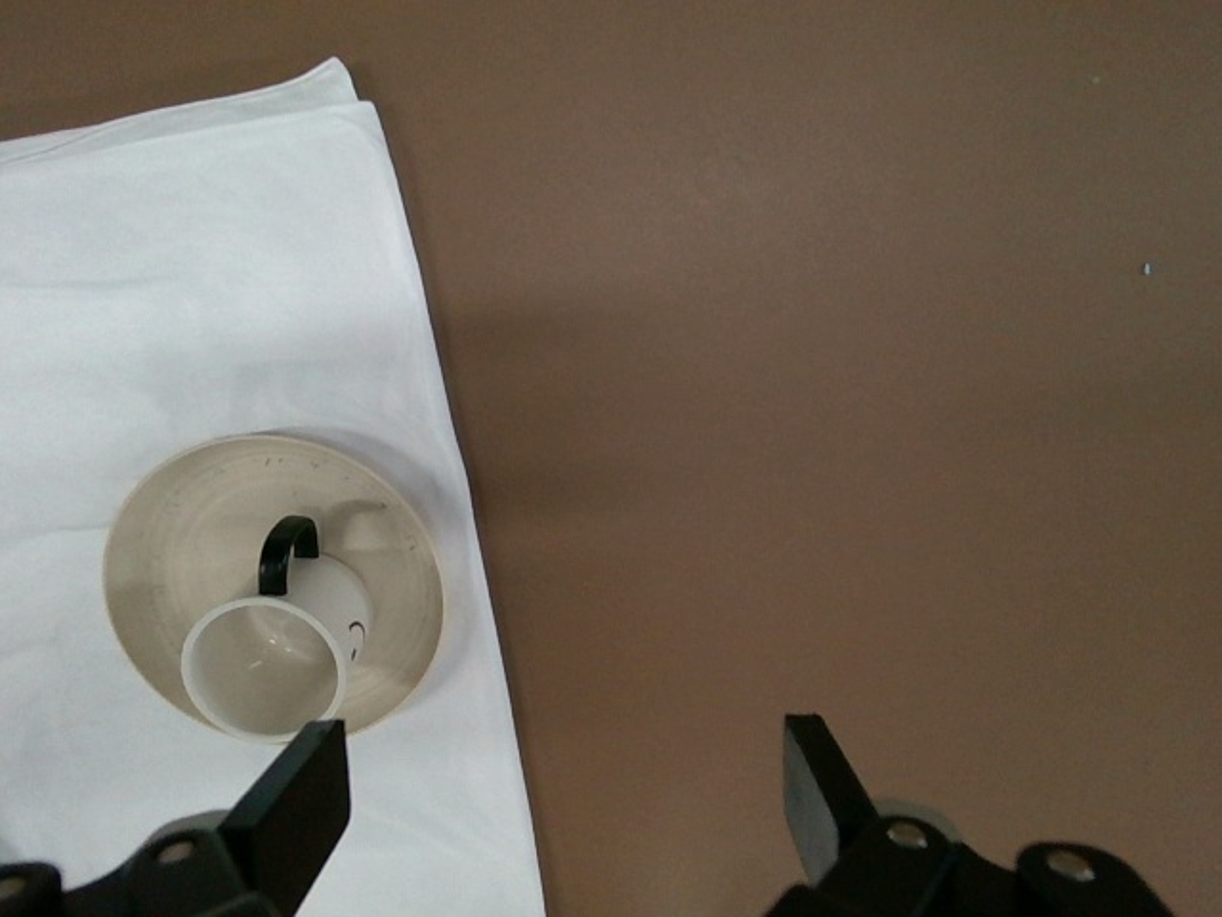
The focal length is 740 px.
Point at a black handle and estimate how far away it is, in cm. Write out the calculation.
Location: (294, 535)
Edges: (288, 516), (288, 591)
Apparent span = 591 - 516 = 75 px
Actual span ~ 4.6 cm
Depth = focal length * actual span / apparent span = 740 * 4.6 / 75 = 45.4 cm
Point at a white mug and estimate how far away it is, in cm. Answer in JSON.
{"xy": [270, 658], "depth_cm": 52.4}
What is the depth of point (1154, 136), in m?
0.473
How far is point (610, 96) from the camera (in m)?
0.455
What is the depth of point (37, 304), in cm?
46.8
